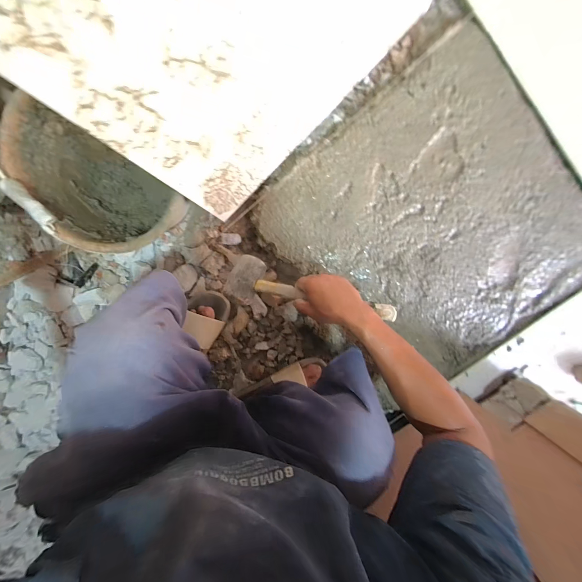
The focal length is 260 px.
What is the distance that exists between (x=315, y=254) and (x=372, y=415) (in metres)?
0.359

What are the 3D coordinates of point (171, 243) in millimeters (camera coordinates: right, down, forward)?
(-296, -117, 637)

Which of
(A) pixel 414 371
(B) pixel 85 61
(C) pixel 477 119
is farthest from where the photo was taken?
(C) pixel 477 119

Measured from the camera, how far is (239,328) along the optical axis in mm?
647

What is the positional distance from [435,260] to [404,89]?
0.360 meters

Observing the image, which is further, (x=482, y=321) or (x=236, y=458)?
(x=482, y=321)

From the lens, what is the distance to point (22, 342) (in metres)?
0.704

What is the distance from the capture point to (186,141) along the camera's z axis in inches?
12.69

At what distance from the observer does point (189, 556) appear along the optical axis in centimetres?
16.6

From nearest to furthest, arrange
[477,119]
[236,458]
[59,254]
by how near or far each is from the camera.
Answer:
[236,458], [477,119], [59,254]

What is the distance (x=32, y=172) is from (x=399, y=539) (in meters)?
0.715

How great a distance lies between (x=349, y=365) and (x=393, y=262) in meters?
0.300

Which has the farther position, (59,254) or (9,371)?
(9,371)

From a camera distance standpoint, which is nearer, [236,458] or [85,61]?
[85,61]

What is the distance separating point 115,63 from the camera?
8.13 inches

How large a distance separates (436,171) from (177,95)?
20.15 inches

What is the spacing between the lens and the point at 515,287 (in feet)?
1.901

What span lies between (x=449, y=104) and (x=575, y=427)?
0.627m

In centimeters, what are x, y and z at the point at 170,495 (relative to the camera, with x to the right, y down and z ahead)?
(-9.7, 16.4, 20.8)

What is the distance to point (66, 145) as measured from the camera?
0.486m

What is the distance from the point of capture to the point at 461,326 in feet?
1.945

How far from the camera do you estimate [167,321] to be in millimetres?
308

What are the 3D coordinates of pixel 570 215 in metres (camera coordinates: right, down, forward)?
(0.593, -0.160, 0.547)
